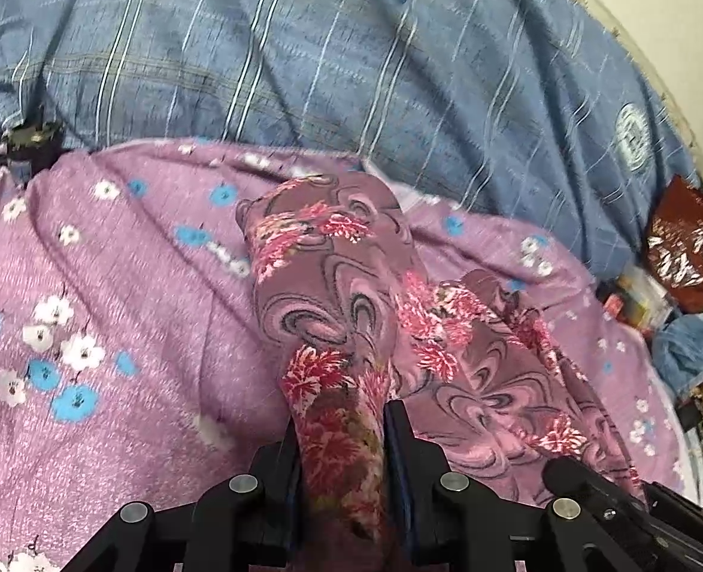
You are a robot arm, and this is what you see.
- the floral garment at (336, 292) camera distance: 14.4 centimeters
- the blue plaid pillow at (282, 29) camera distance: 35.2 centimeters
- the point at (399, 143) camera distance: 45.6 centimeters
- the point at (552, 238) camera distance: 51.8 centimeters
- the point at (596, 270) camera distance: 68.2 centimeters
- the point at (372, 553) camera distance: 7.8 centimeters
